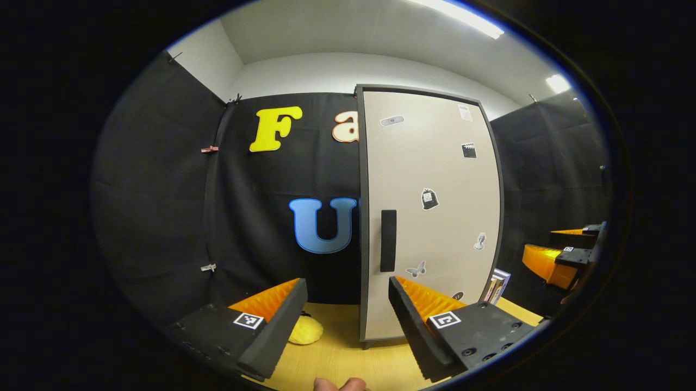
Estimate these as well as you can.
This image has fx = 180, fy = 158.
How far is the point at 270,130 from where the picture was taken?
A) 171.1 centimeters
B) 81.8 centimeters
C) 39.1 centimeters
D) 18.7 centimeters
B) 81.8 centimeters
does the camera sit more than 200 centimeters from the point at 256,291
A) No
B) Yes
A) No
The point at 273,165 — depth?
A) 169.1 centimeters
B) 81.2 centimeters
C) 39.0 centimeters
B) 81.2 centimeters
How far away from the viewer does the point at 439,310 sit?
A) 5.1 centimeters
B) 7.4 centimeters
B) 7.4 centimeters
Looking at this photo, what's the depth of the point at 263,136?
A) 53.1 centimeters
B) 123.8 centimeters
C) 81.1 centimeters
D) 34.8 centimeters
C) 81.1 centimeters
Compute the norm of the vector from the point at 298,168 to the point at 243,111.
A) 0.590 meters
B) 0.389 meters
A) 0.590 meters
